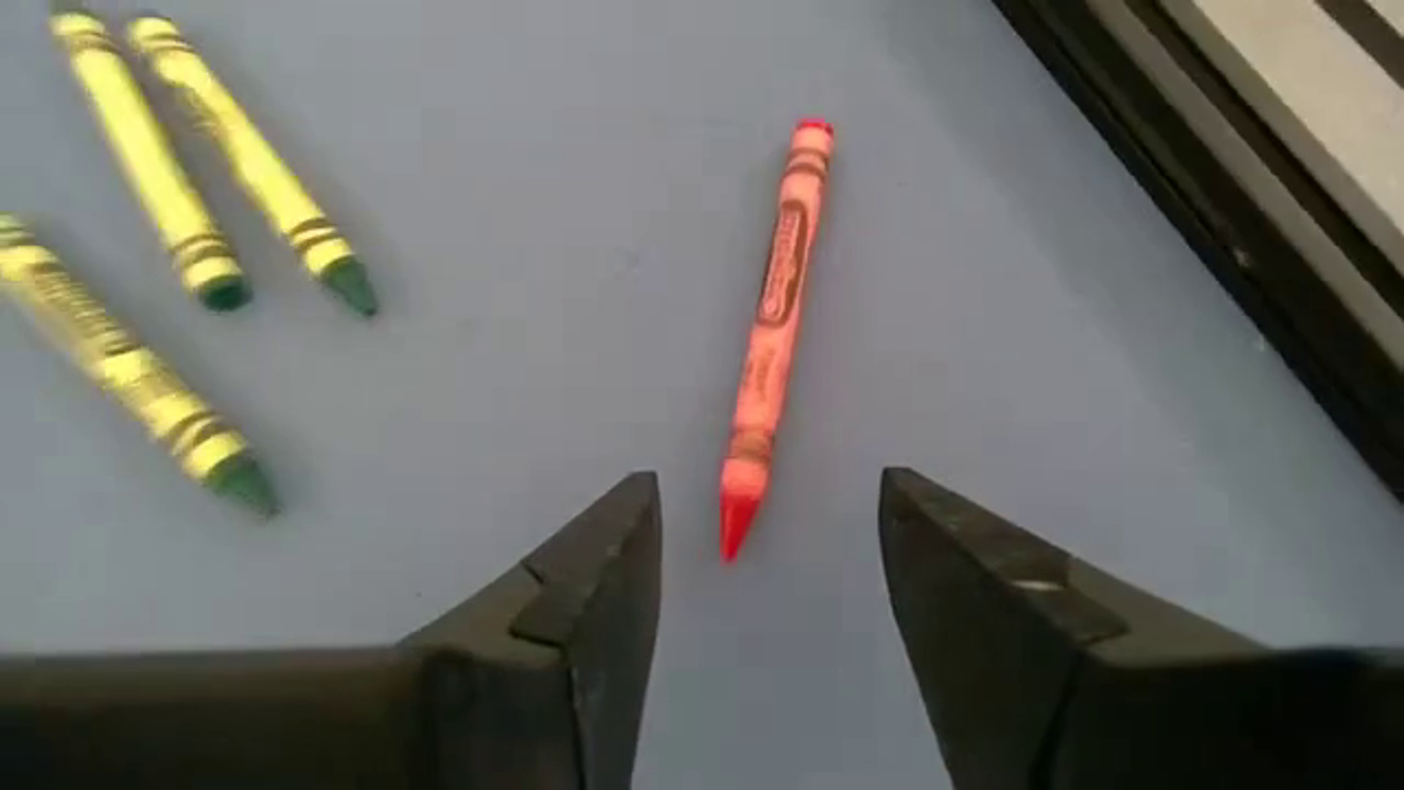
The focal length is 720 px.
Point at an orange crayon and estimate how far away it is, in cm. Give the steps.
Location: (812, 143)
Edge pixels: (728, 561), (814, 119)
Size in pixels = sqrt((814 - 728)^2 + (561 - 119)^2) = 450 px
Physical size ≈ 9.2 cm
Distance from the camera = focal length * physical size / size in pixels = 720 * 9.2 / 450 = 14.7 cm
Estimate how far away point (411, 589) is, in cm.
13.2
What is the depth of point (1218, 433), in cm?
13.9
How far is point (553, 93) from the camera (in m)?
0.159
